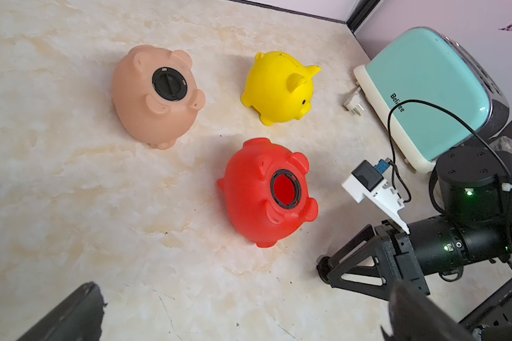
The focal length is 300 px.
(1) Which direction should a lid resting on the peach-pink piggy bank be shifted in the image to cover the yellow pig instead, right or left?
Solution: Right.
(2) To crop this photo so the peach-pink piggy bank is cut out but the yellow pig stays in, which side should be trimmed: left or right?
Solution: Left.
